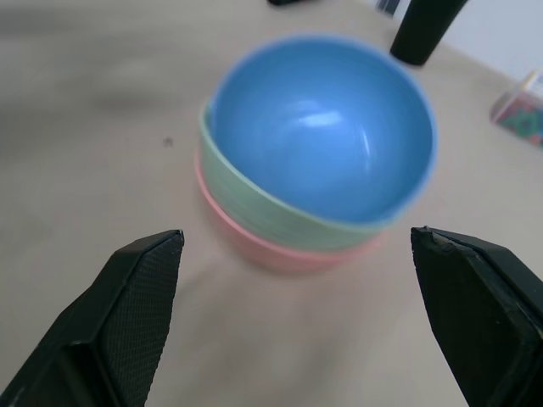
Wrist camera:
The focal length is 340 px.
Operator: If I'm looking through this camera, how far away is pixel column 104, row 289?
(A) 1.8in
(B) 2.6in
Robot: (B) 2.6in
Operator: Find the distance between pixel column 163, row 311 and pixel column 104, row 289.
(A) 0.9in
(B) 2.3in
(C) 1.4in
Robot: (A) 0.9in
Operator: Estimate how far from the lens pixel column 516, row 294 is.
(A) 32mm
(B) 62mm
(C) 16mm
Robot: (B) 62mm
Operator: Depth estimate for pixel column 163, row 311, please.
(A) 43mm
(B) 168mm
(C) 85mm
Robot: (C) 85mm
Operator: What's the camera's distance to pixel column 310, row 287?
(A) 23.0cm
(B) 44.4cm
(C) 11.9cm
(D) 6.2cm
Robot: (A) 23.0cm
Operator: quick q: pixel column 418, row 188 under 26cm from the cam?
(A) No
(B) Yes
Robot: (B) Yes
